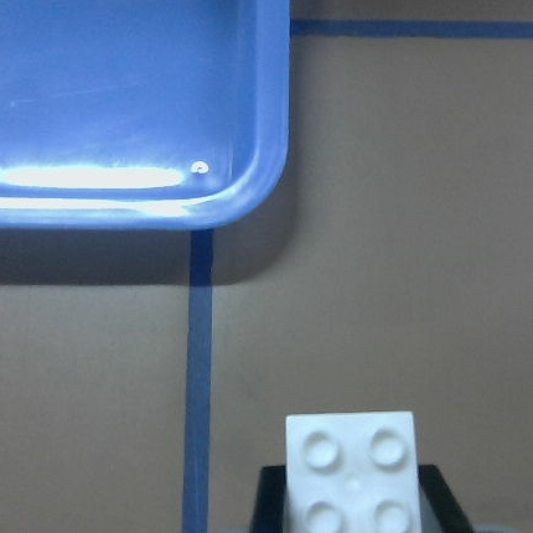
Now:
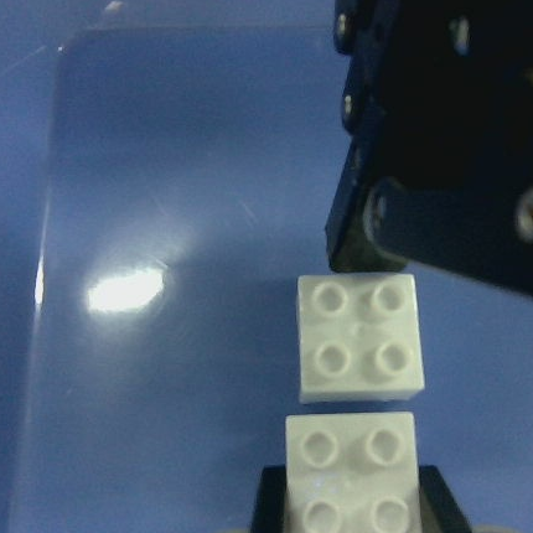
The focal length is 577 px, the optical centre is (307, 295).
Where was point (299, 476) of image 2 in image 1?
moved
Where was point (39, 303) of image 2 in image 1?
out of view
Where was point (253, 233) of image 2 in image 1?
out of view
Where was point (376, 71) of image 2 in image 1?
out of view
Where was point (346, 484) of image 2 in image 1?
moved
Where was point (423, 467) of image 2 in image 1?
on the gripper
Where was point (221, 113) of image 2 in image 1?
out of view
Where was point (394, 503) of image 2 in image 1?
moved
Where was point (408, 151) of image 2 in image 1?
out of view
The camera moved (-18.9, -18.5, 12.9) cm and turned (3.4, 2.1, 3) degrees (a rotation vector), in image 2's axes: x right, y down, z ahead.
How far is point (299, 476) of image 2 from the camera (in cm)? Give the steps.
In image 1: it moved, so can't triangulate
Estimated depth: about 13.9 cm
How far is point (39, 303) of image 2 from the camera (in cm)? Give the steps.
In image 1: out of view, so can't triangulate
Estimated depth: about 17.3 cm
